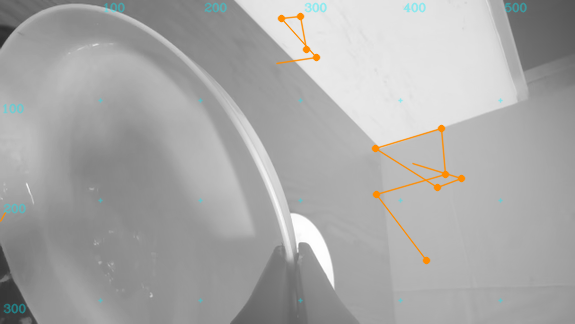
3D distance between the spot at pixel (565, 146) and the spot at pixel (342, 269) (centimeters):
52
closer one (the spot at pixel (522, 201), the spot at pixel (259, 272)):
spot at pixel (259, 272)
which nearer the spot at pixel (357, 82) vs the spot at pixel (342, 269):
spot at pixel (342, 269)
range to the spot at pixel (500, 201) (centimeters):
62
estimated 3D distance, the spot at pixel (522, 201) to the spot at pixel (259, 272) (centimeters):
70
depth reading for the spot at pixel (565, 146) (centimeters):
59
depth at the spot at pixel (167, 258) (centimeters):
13
